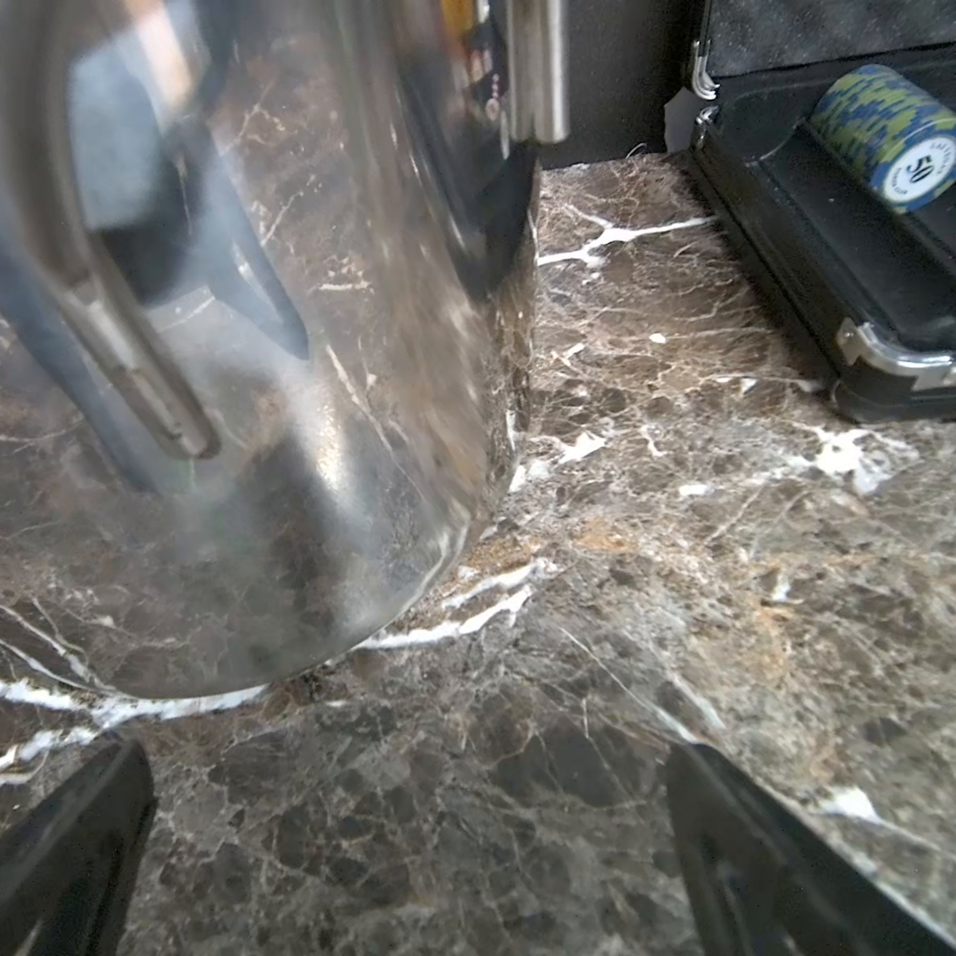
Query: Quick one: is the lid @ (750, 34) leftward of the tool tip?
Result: nope
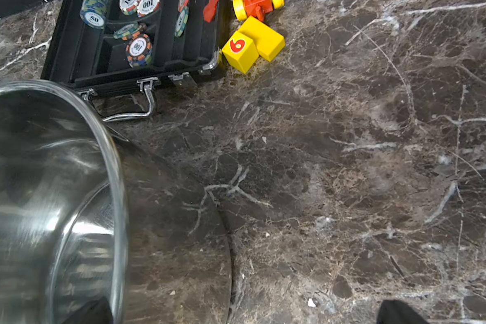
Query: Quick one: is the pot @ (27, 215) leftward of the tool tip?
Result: yep
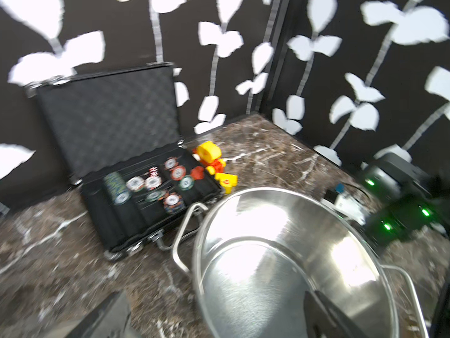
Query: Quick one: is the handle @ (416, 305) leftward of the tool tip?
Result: nope
